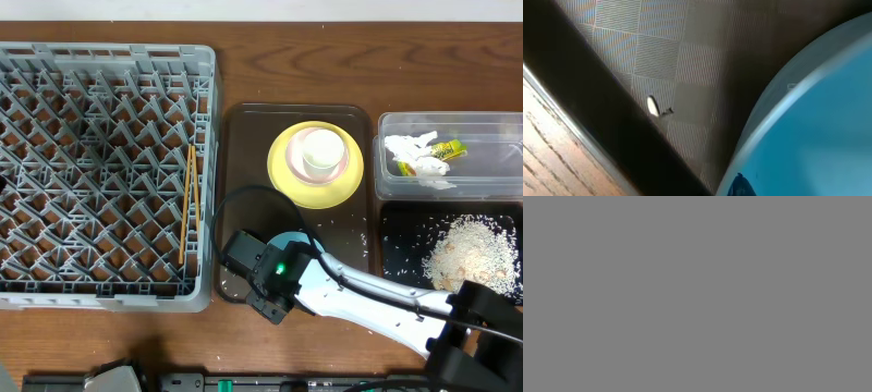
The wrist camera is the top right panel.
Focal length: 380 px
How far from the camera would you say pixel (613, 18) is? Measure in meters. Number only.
0.104

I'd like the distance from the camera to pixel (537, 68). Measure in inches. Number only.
4.0

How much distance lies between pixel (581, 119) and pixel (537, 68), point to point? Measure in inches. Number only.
0.7

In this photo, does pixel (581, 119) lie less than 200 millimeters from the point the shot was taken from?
Yes.

